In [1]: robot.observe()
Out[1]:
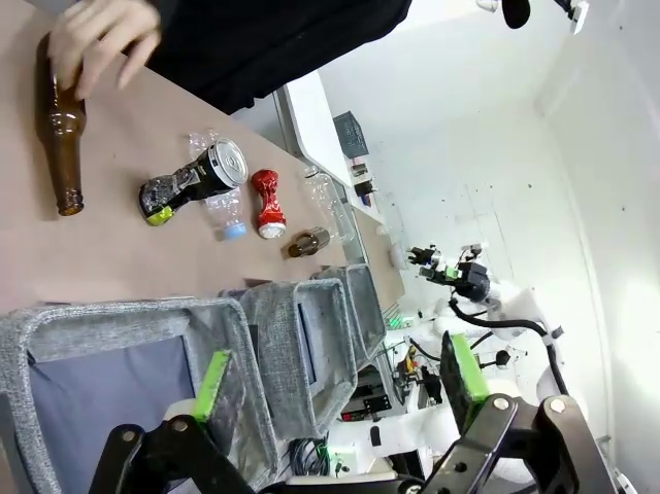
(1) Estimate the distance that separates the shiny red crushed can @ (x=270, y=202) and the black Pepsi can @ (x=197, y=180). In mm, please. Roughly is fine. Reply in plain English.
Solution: 313 mm or so.
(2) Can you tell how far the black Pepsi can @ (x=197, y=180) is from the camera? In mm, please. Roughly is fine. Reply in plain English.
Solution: The camera is 371 mm from the black Pepsi can @ (x=197, y=180).
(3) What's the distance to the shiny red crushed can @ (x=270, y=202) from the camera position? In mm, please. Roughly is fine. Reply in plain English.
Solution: It's 682 mm away.
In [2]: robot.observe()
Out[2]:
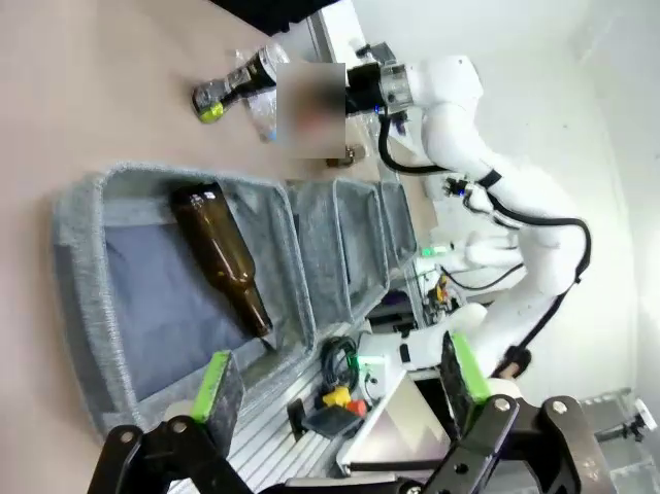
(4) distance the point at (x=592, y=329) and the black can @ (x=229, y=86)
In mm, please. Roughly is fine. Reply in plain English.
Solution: Somewhere around 3792 mm.
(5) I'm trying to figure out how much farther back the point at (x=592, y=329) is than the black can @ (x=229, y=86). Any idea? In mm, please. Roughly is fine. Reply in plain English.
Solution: About 2534 mm further away.
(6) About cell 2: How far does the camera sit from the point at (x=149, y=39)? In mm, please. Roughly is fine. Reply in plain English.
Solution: It's 371 mm away.
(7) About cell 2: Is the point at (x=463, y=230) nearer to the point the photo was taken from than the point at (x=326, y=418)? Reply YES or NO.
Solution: NO
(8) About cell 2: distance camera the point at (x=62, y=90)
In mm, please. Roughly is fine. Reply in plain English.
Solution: Approximately 261 mm.
